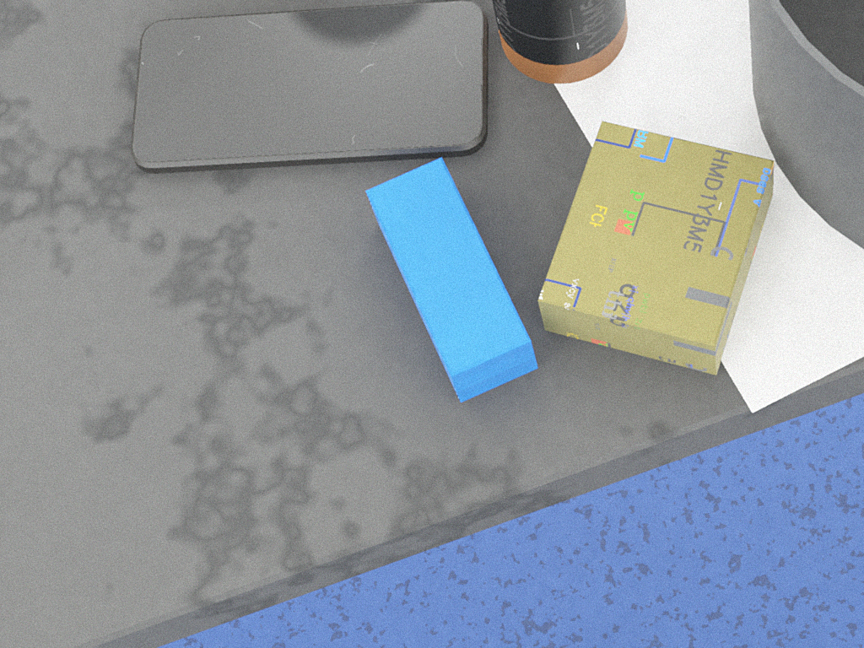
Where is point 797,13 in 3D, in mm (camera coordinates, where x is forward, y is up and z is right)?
(792, 126, 149)

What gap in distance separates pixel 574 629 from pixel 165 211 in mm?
823

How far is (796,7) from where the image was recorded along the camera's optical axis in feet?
2.60

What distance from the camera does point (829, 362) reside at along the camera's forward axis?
73.4 cm

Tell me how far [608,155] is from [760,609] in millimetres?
850

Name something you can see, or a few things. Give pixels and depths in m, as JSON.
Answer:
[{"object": "box", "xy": [657, 246], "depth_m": 0.731}]

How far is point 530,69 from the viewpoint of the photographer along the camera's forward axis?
31.37 inches

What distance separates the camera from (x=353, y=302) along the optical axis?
2.540ft

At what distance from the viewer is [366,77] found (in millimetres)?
806

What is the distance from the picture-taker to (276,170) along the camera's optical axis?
2.637 ft

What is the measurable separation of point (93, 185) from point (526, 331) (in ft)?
0.68

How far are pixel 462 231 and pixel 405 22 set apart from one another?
114mm

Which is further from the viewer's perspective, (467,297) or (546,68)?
(546,68)

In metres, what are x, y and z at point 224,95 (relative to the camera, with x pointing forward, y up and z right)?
(0.812, 0.095, -0.087)

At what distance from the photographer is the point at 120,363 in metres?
0.78

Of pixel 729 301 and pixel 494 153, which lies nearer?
pixel 729 301

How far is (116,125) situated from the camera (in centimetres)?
82.4

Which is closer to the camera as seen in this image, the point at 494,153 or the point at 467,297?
the point at 467,297
